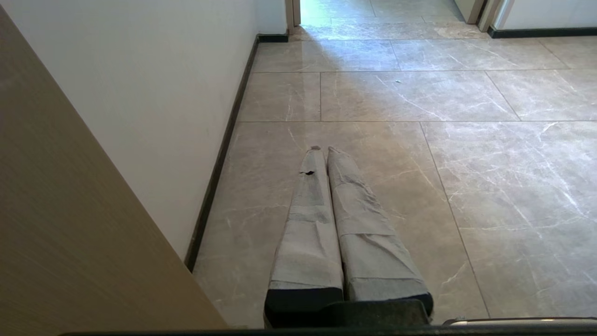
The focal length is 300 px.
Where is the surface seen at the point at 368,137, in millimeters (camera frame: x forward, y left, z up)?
(1181, -273, 132)

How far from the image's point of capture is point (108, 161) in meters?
0.28

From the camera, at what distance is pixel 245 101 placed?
1389 mm

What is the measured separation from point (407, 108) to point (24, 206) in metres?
1.32

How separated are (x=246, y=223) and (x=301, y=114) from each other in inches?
22.81

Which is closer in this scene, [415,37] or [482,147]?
[482,147]

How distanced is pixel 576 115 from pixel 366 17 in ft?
4.34

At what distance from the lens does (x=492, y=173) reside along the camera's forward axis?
1.03 metres

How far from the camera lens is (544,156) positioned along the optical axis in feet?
3.54

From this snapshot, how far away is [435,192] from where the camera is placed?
3.238 ft

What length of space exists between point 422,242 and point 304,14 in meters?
1.81

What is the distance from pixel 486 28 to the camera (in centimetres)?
177.6

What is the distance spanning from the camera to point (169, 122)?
0.73m

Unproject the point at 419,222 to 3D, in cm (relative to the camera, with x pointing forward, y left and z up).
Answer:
(90.8, -36.3, -15.3)

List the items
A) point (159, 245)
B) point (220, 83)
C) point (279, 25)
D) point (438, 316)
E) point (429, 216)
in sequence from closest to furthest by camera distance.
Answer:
1. point (159, 245)
2. point (438, 316)
3. point (429, 216)
4. point (220, 83)
5. point (279, 25)

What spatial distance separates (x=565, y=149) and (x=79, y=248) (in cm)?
143.9

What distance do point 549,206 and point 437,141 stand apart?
0.40m

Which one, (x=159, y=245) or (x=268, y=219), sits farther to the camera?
(x=268, y=219)

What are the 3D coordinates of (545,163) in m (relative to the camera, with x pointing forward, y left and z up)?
(1.053, -0.867, 0.029)

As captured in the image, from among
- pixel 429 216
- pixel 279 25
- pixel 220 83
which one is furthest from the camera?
pixel 279 25

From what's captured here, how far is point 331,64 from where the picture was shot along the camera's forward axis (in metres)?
1.60

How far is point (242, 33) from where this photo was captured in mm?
1441

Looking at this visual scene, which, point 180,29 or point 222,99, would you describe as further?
point 222,99
